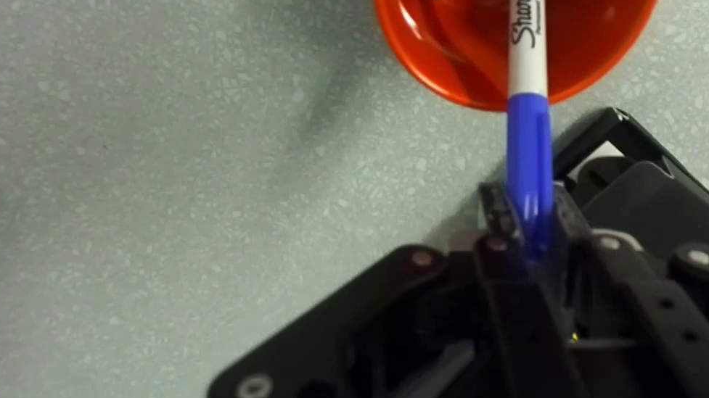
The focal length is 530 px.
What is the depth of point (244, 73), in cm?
26.6
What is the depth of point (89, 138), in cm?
28.2
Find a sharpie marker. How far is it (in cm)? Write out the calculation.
Location: (527, 104)
Edge pixels: (509, 75), (546, 75)
Apparent size = 546 - 509 = 37 px
Physical size ≈ 1.2 cm
Depth = focal length · physical size / apparent size = 530 · 1.2 / 37 = 17.2 cm
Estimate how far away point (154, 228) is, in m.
0.315
